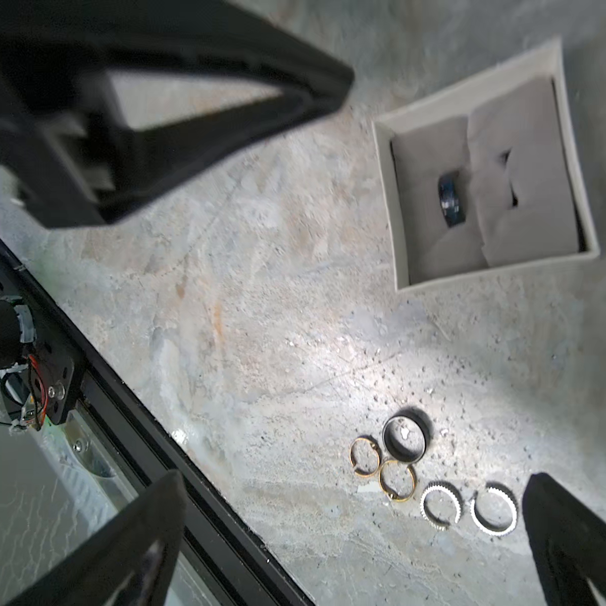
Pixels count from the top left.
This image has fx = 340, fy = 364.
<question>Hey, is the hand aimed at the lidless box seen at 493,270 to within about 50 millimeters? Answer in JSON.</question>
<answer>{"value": false}</answer>
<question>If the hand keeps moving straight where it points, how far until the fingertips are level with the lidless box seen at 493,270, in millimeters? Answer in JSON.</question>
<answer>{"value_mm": 77}</answer>
